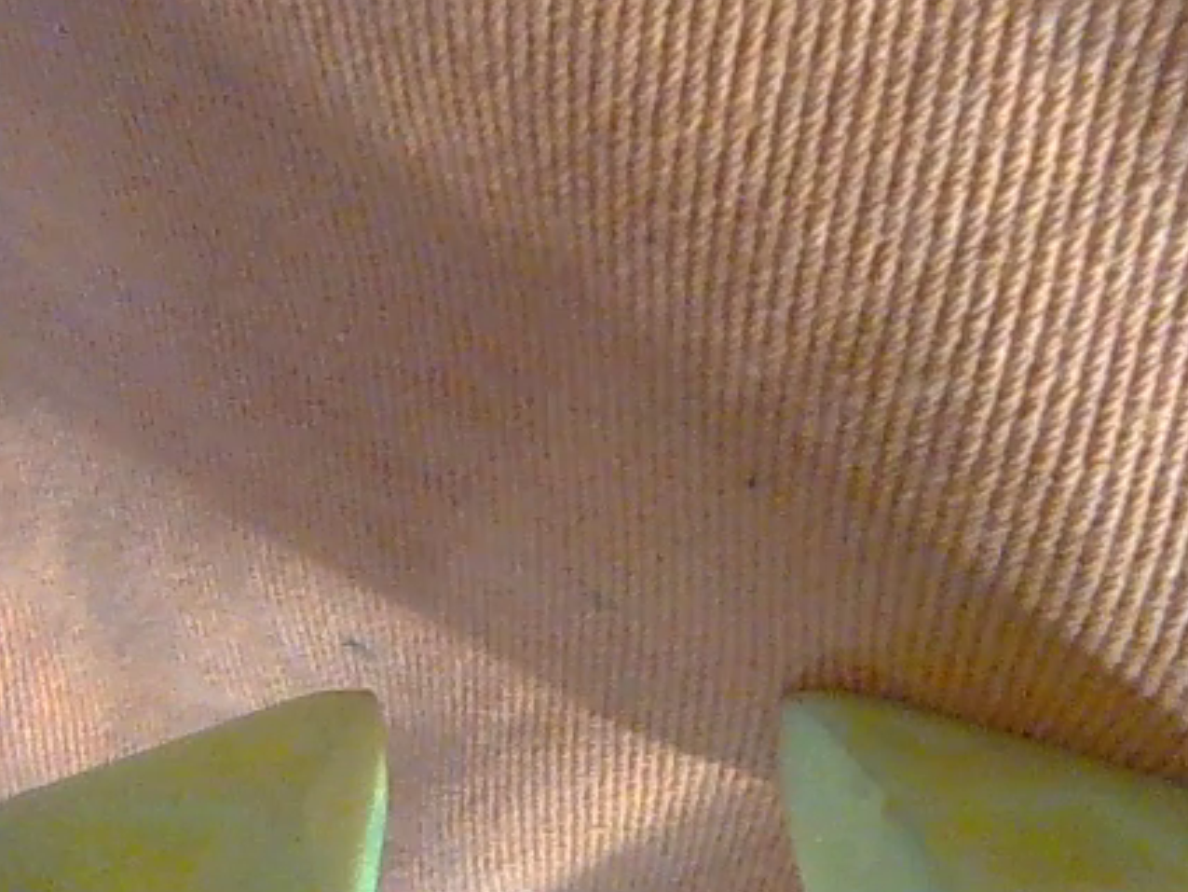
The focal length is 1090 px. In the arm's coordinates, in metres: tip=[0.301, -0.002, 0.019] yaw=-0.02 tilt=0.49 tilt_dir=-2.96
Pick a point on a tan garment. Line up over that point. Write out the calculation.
Tan garment: at (582, 197)
Spot straight below the gripper: (601, 726)
Error right in the image ≈ -0.001 m
Error up in the image ≈ 0.049 m
Image right, in the arm's axes = (cos(yaw), sin(yaw)) = (cos(-0.02), sin(-0.02)) = (1.000, -0.020)
Image up, in the arm's axes = (-sin(yaw), cos(yaw)) = (0.020, 1.000)
Move = error right × image right + error up × image up = -0.001 × (1.000, -0.020) + 0.049 × (0.020, 1.000) = (0.000, 0.049) m
New position = tip + move = (0.301, -0.002) + (0.000, 0.049) = (0.301, 0.047) m
Distance to move = √(0.000² + 0.049²) = 0.049 m
Lined up to begin with (within 0.02 m)? 0.049 ≥ 0.02, so no
